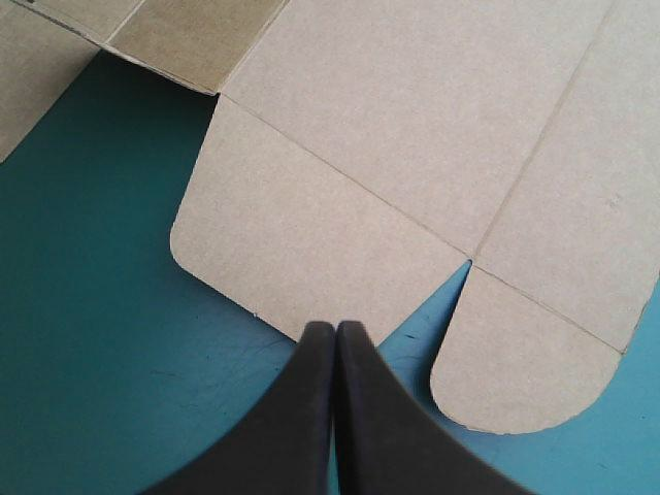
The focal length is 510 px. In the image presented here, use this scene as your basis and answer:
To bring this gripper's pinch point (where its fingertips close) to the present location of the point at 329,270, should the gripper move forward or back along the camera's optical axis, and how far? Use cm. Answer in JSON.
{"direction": "forward", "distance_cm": 17.7}

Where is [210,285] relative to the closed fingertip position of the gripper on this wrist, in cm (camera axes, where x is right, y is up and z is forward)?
(-6.8, -0.3, 16.6)

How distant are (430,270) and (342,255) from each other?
0.05 meters

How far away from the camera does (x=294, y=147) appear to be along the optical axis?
31.8 centimetres

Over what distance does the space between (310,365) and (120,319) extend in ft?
0.76

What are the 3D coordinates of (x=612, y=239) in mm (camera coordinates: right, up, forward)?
(174, -10, 316)

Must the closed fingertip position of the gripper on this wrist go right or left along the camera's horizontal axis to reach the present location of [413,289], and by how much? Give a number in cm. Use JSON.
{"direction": "right", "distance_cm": 4.8}

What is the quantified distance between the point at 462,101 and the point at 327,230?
126 mm

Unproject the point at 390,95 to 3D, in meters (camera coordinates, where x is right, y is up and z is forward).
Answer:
(0.040, 0.084, 0.334)

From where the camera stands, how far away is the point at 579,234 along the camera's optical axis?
31.6 cm

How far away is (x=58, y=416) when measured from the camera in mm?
279

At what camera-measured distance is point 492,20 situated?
1.159 feet

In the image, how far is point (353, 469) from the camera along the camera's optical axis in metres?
0.07

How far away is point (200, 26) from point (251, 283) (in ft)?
0.57

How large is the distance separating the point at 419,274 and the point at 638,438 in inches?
5.93

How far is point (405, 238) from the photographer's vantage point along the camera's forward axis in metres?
0.31

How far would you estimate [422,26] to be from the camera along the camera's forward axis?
1.148ft

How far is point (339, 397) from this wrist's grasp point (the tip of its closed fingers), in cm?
2.4

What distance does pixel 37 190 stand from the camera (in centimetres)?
31.3

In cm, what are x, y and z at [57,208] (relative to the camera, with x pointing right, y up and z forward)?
(-16.4, 0.9, 31.0)

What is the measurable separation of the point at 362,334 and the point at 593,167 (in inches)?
10.92

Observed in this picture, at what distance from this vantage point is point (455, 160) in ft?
1.06
